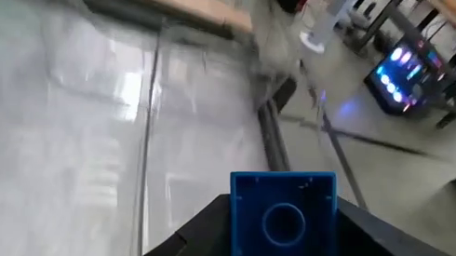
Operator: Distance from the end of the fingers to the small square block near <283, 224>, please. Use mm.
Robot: 18 millimetres.
